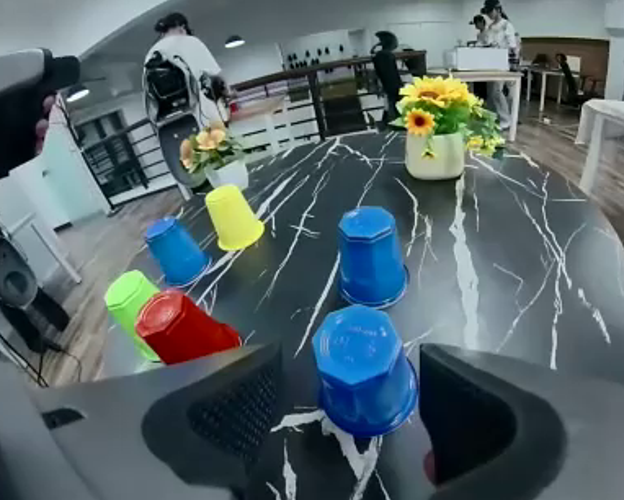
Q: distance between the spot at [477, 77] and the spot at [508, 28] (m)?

1.06

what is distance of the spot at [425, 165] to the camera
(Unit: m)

0.37

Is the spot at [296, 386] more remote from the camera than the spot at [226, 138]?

No.

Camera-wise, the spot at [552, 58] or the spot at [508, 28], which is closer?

spot at [508, 28]

